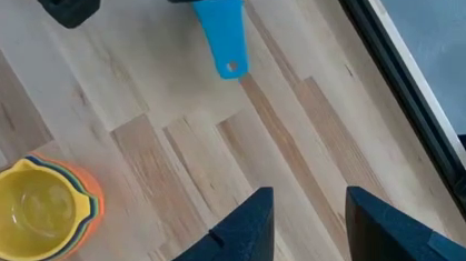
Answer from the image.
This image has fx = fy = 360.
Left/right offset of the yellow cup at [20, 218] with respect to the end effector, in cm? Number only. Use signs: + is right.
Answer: -22.7
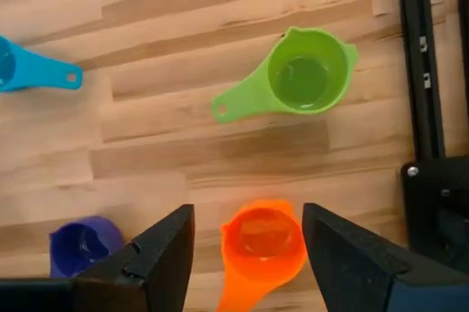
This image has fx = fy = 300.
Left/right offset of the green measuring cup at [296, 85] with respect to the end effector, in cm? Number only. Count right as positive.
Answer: +7.0
